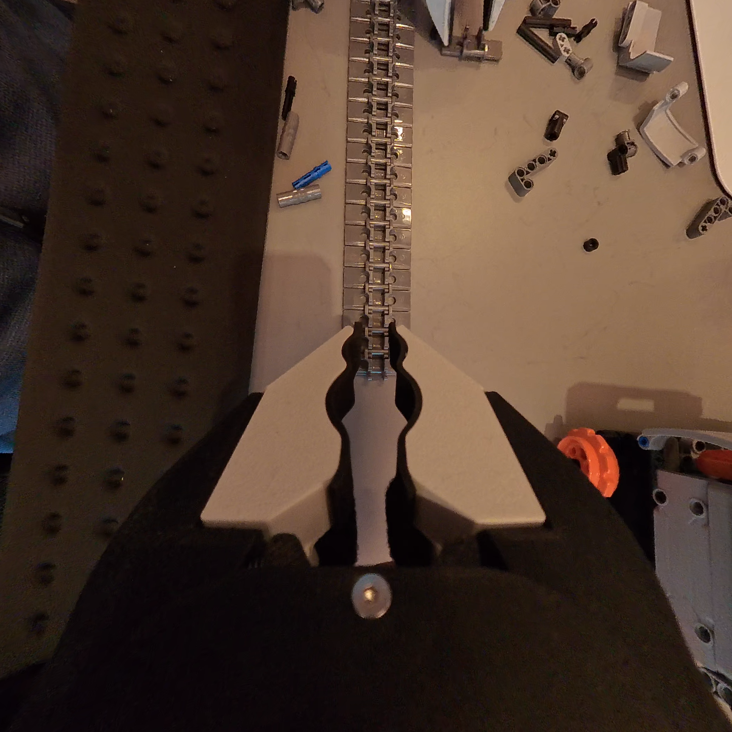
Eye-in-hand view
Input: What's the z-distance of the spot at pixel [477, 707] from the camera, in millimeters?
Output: 40 mm
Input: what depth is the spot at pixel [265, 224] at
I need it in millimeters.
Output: 187 mm
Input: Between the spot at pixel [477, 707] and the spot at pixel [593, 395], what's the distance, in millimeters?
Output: 210 mm
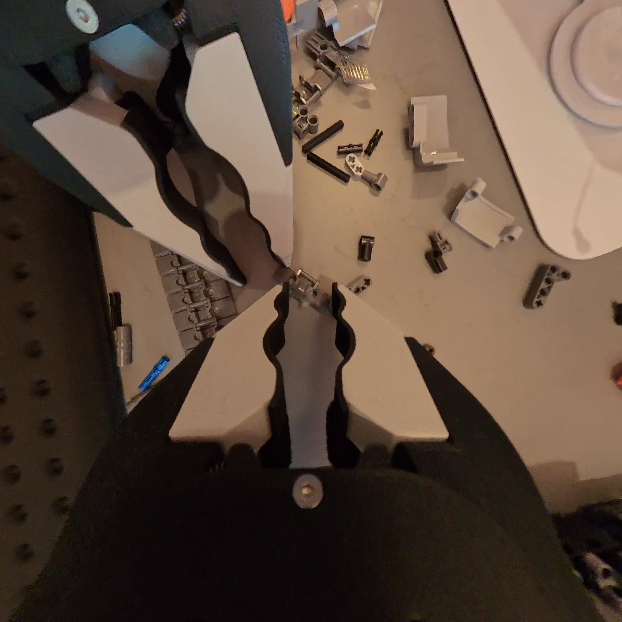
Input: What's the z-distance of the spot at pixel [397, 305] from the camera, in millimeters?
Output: 170 mm
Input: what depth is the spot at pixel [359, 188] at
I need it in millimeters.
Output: 171 mm
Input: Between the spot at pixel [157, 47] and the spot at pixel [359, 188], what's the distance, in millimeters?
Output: 118 mm
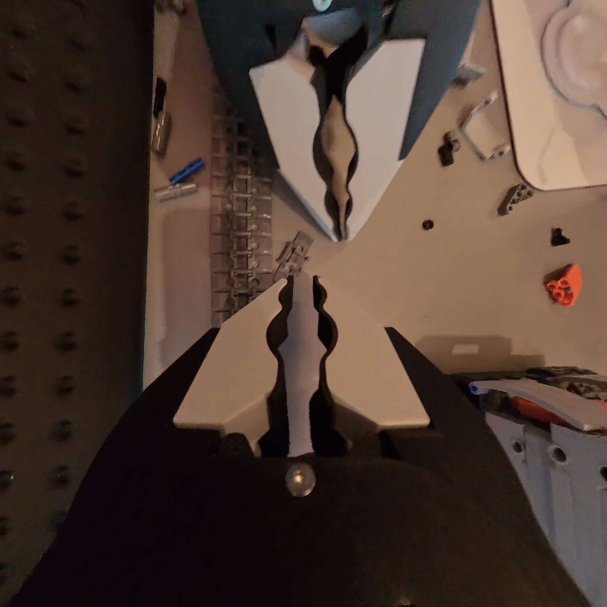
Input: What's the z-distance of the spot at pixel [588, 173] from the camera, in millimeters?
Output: 233 mm
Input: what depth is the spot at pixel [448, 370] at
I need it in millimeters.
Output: 200 mm
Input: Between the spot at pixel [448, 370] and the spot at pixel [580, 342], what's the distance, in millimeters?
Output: 142 mm
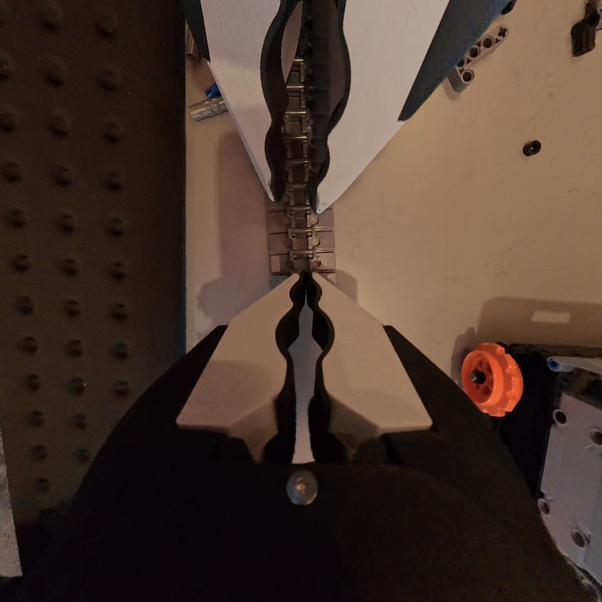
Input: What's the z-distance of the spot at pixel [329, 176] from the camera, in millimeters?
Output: 116 mm
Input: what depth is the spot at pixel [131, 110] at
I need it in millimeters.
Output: 128 mm
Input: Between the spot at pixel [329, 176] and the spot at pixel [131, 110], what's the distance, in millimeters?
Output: 99 mm
